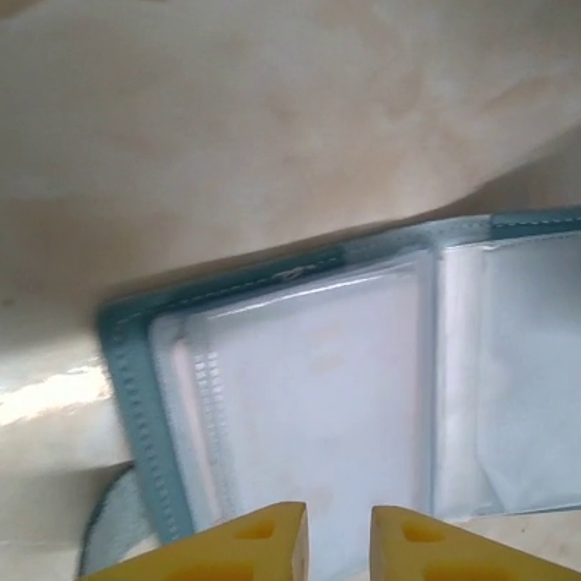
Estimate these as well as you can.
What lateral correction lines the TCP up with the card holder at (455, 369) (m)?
0.033m to the right

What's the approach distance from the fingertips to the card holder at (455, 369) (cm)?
about 7.1cm

